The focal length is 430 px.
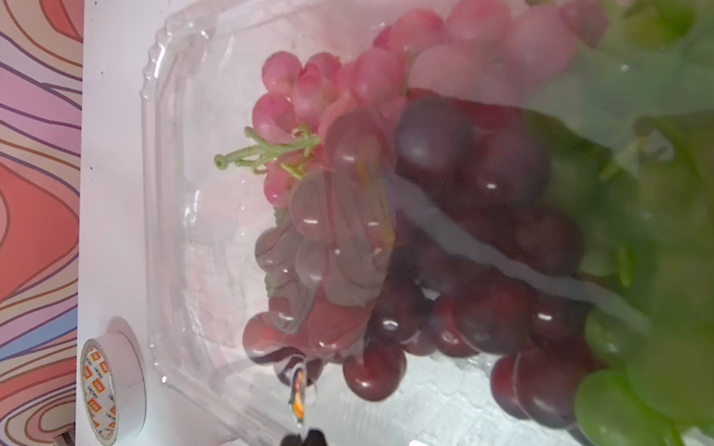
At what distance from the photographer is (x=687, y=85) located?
0.330ft

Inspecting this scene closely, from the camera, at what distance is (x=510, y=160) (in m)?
0.112

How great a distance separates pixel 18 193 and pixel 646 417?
571mm

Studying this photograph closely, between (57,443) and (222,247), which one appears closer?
(222,247)

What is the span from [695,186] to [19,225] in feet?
1.921

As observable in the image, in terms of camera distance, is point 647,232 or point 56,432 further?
point 56,432

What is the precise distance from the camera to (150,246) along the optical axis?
0.344 m

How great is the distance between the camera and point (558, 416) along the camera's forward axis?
0.125 m

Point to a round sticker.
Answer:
(298,393)

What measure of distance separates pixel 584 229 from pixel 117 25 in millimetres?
399

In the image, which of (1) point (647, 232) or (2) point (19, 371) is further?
(2) point (19, 371)

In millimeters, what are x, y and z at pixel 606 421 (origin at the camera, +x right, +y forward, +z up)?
(59, 112, -45)

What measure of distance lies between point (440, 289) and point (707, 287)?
2.26 inches

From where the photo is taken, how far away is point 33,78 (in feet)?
1.403

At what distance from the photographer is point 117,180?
0.374m

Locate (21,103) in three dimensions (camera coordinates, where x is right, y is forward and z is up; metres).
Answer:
(-0.372, 0.425, 0.123)

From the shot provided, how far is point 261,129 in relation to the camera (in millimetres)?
186

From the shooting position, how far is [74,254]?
51.0cm
